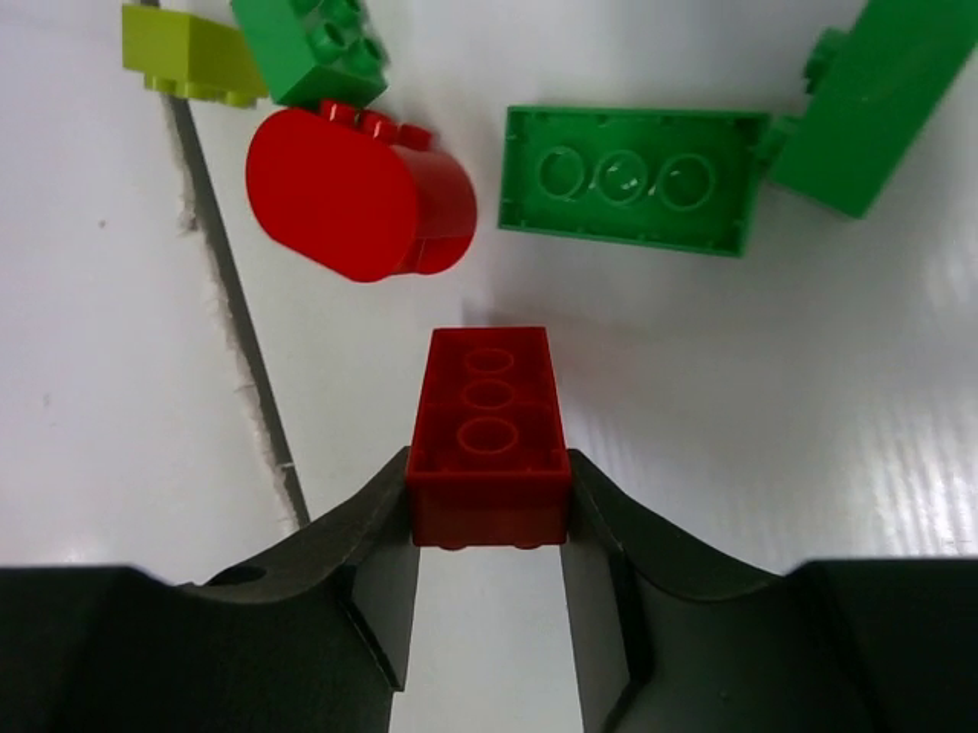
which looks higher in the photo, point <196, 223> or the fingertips point <196, 223>
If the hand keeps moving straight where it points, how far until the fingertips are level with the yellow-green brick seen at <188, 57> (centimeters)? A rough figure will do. 11 cm
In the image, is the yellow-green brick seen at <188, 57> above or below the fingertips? above
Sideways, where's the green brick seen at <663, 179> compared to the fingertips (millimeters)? 42 mm right
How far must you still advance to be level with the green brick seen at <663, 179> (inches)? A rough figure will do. 2 in
